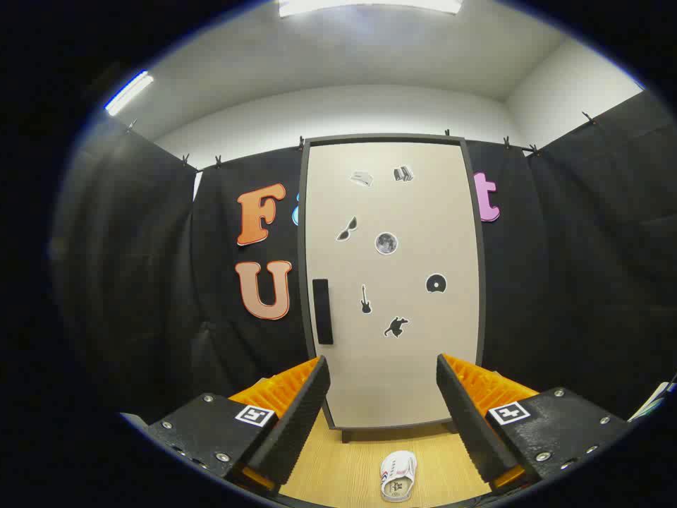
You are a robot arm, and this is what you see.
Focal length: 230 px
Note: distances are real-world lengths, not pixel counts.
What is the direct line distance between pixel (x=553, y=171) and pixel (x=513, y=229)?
Approx. 43.9 centimeters

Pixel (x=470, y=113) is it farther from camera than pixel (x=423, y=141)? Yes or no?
Yes

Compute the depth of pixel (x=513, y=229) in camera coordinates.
Approx. 90.7 centimeters

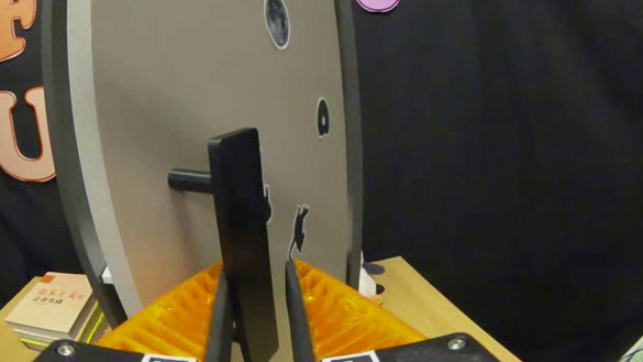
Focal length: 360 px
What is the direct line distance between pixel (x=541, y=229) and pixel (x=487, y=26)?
Approx. 72.6 centimeters

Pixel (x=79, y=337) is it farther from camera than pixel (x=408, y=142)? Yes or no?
No

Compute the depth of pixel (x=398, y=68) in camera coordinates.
Approx. 98.1 centimeters

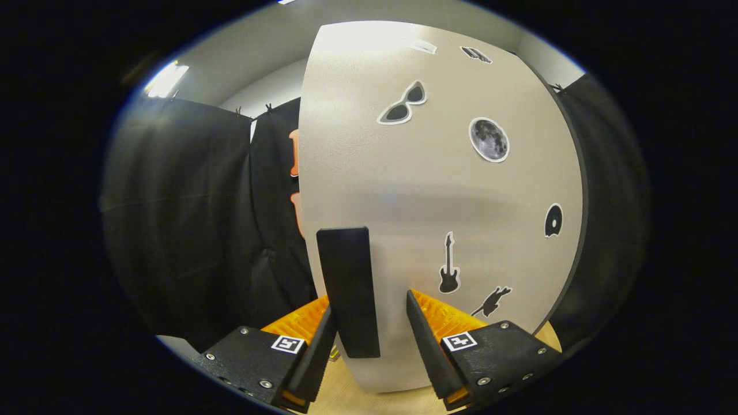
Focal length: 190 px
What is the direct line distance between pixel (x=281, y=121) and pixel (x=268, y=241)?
Approx. 79.9 centimeters

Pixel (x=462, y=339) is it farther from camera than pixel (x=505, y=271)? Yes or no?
No

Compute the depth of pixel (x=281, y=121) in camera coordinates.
Approx. 88.5 centimeters

